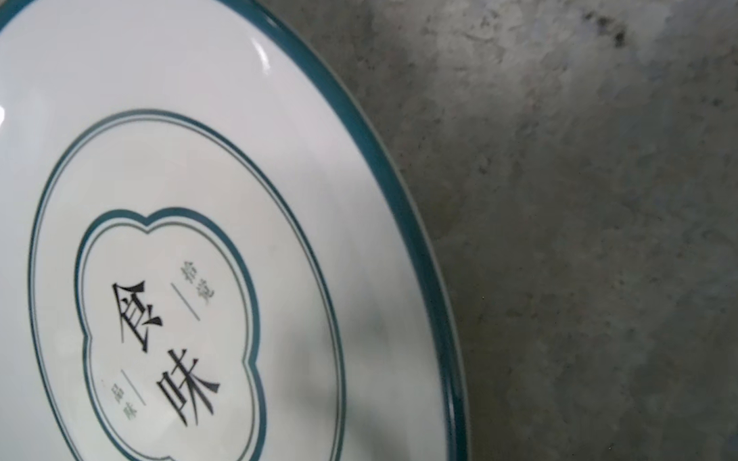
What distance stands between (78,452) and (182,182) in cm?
11.1

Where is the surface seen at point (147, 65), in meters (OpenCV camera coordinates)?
(-0.057, -0.040, 0.118)

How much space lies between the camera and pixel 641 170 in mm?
85

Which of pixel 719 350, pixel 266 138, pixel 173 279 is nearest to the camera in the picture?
pixel 719 350

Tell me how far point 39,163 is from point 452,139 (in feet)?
0.443

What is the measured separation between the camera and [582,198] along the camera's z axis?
0.294 ft

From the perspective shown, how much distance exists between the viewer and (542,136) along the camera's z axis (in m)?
0.092

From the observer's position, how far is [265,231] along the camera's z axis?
11.4 centimetres

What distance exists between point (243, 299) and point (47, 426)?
11.3cm

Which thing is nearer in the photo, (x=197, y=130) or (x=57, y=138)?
(x=197, y=130)

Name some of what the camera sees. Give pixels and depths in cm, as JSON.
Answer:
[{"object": "plate", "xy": [146, 172], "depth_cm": 13.0}]

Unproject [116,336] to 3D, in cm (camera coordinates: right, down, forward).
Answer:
(-8.3, 3.3, 14.6)

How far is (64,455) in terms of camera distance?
163 mm

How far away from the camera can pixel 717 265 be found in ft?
0.267

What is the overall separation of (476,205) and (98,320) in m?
0.129

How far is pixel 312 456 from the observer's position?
0.116m

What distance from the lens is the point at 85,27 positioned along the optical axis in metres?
0.124
